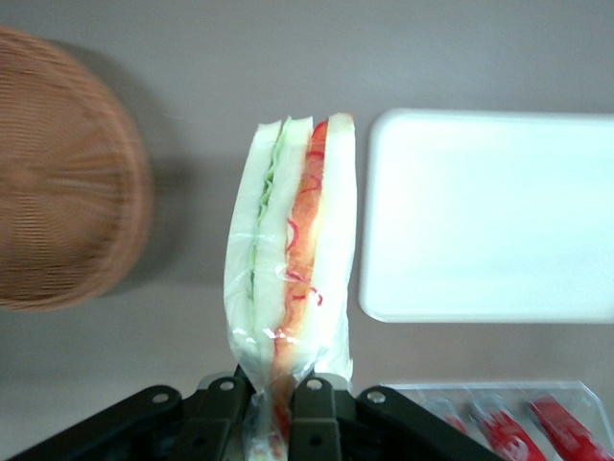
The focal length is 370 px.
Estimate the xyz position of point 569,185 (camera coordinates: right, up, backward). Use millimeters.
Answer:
(321, 61, -457)

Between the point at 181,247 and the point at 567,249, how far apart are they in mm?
497

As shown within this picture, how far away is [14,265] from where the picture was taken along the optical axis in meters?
0.442

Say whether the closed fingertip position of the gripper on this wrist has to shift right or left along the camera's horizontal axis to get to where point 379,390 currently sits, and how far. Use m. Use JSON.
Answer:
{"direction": "right", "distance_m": 0.033}

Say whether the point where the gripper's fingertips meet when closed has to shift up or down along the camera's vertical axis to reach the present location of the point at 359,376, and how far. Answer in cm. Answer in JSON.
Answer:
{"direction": "down", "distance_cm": 15.0}

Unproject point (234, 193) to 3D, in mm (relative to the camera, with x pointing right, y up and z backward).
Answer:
(-89, 50, -443)

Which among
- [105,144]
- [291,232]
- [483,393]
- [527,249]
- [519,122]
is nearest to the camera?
[291,232]

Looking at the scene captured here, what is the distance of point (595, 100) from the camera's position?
0.427 m

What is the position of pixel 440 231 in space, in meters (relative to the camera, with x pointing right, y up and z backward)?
(0.165, 0.005, -0.468)

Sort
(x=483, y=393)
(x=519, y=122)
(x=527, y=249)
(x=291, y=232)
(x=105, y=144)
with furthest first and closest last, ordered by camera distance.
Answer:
(x=483, y=393) → (x=527, y=249) → (x=519, y=122) → (x=105, y=144) → (x=291, y=232)

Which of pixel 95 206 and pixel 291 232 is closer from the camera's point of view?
pixel 291 232

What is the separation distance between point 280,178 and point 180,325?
395 mm

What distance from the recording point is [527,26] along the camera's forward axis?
1.312ft

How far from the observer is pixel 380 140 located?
1.405ft

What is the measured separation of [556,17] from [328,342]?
45.9 cm

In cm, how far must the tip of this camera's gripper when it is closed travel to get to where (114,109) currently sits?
31.9

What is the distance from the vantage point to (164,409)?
0.339 ft

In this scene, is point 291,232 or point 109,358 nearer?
point 291,232

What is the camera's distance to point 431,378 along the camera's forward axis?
1.777 ft

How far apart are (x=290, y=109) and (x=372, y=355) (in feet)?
1.138

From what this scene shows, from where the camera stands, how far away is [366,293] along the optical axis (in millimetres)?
488

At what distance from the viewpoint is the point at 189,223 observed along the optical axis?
1.482 feet

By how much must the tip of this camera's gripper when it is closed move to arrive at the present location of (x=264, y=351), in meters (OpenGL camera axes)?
(-0.004, 0.012, 0.033)

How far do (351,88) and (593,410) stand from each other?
0.572 m

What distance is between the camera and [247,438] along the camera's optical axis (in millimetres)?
118

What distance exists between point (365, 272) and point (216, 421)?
0.396 m

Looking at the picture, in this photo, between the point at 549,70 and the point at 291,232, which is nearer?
the point at 291,232
